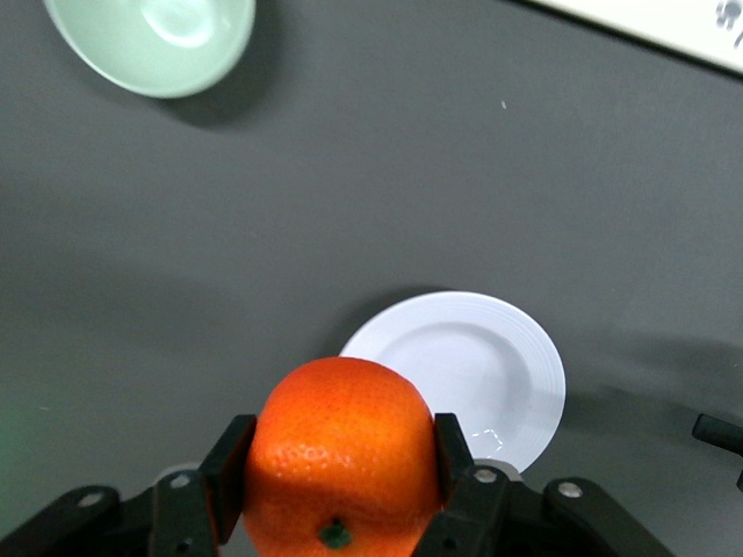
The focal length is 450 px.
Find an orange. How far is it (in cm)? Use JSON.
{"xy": [341, 482], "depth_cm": 12.2}
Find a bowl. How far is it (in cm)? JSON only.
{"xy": [164, 49], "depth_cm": 34.1}
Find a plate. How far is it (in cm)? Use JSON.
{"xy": [483, 364], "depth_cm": 44.3}
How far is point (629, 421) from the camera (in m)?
0.475
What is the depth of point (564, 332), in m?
0.441
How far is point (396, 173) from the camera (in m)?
0.389
